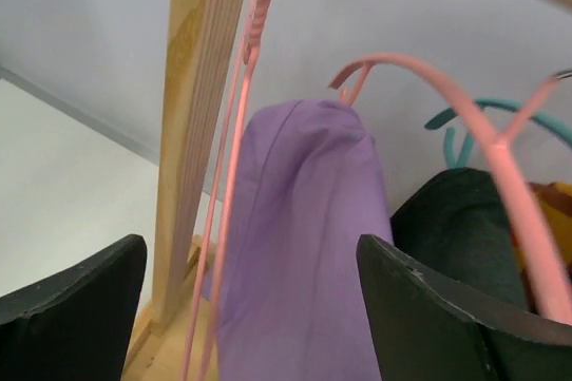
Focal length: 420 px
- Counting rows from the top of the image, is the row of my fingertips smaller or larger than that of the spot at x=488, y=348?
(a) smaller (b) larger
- a
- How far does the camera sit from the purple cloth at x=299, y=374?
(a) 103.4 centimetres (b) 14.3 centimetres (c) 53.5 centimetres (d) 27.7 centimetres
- d
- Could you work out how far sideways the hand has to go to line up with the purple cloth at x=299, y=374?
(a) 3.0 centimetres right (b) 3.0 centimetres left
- a
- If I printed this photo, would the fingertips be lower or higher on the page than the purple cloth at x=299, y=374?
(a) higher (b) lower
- a
